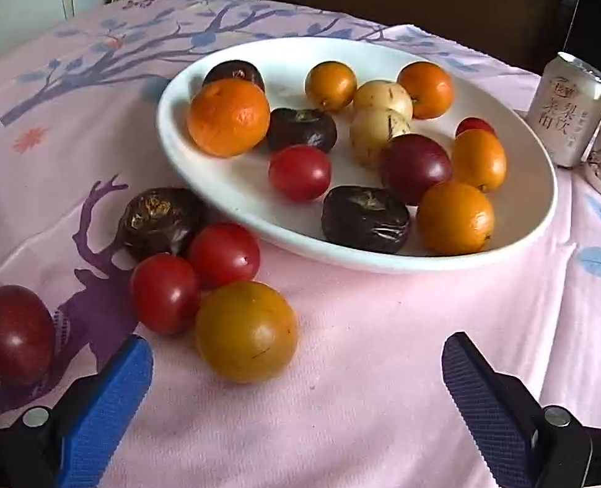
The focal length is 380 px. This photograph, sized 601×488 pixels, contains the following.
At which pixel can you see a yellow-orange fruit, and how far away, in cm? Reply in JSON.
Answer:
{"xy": [247, 331], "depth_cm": 12.3}

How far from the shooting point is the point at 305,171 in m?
0.18

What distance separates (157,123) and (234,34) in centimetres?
27.3

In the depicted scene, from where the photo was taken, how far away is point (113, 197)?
19.7 centimetres

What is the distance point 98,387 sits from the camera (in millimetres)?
79

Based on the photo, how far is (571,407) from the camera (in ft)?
0.43

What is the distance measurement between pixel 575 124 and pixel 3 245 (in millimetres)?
411

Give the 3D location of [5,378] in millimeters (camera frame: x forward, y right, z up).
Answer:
(106, -111, -52)

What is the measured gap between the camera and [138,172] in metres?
0.21

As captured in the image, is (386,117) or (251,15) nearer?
(386,117)

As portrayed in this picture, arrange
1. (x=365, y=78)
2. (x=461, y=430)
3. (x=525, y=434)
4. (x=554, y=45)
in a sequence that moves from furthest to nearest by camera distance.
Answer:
(x=554, y=45) > (x=365, y=78) > (x=461, y=430) > (x=525, y=434)

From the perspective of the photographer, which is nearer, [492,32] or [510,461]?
[510,461]

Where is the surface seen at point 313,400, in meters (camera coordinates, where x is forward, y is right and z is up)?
(0.138, 0.005, -0.060)

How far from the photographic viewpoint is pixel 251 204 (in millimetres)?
192

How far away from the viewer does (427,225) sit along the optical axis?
16.7cm

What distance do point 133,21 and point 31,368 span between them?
19.06 inches

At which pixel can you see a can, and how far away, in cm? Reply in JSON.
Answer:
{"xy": [566, 108], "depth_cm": 23.9}

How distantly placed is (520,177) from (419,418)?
0.555 feet

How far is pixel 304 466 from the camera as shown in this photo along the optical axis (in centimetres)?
12.0

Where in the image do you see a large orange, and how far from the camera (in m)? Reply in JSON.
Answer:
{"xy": [228, 117], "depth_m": 0.190}

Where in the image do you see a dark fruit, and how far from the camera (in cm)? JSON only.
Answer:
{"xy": [163, 223], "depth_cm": 16.3}
